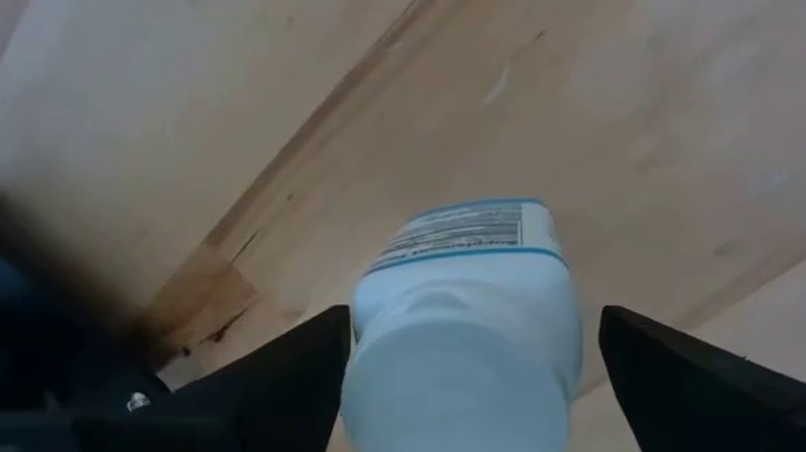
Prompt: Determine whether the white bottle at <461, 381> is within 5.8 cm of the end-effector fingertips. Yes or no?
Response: Yes.

